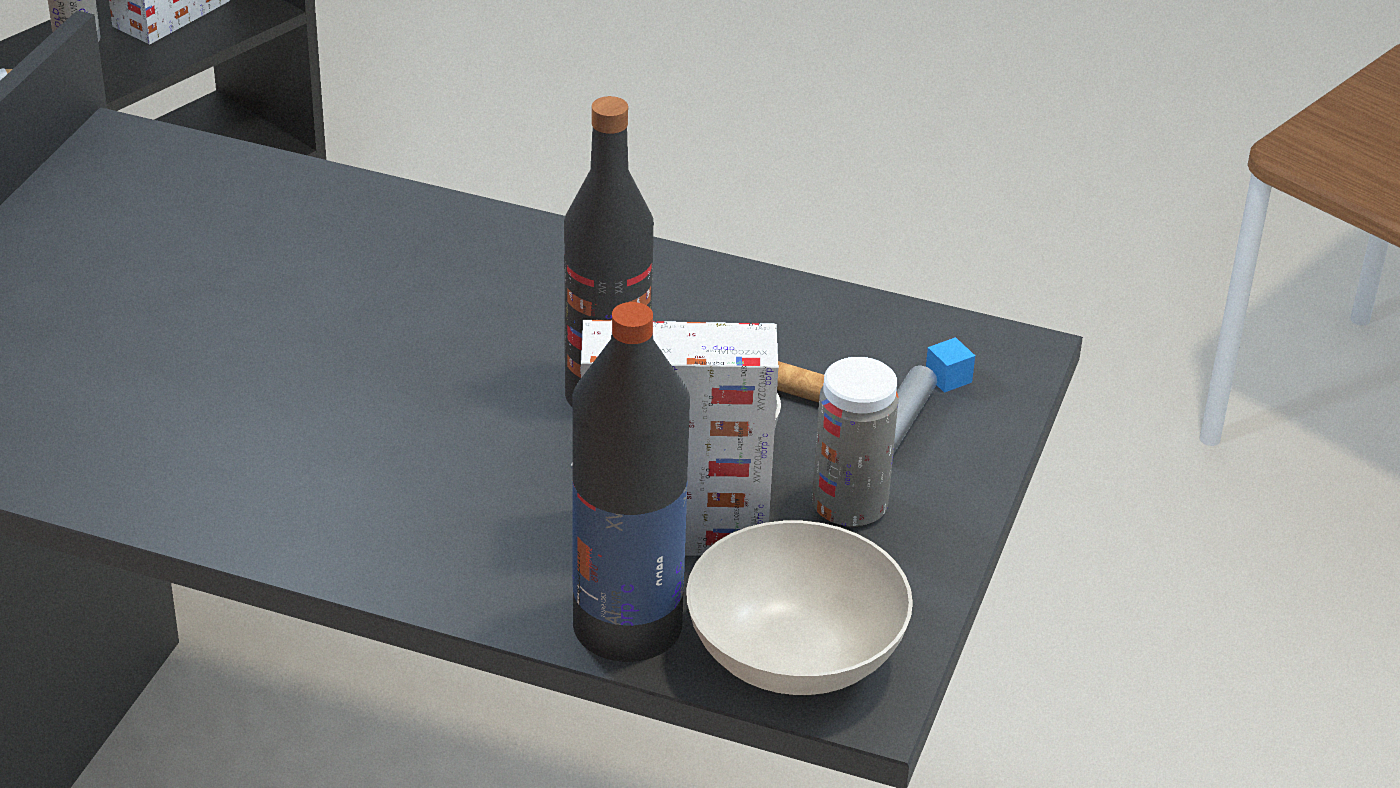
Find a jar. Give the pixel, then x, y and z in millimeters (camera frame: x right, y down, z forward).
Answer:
(855, 441), at (127, 39, 2110)

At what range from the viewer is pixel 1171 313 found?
3718 mm

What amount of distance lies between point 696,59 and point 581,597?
7.571 ft

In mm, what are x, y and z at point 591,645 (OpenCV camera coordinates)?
(-86, 199, 2046)

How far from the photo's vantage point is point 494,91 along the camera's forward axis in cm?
412.7

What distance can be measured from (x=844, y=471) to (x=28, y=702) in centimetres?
111.4

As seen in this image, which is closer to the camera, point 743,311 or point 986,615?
point 743,311

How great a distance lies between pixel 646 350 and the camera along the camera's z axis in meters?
1.889

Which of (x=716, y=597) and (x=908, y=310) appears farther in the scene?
(x=908, y=310)

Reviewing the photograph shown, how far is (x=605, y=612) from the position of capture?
2014mm

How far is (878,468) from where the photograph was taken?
7.006 ft

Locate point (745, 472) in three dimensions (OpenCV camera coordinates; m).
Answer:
(0.037, 0.063, 2.085)

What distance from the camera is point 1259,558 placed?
3314mm

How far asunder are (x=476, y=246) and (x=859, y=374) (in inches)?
20.27

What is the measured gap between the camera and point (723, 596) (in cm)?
207.1

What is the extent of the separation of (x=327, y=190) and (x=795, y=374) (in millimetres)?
545

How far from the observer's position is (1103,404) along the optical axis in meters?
3.550

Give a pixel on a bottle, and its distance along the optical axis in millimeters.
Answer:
[604,236], 2158 millimeters

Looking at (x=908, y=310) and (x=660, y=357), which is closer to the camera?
(x=660, y=357)
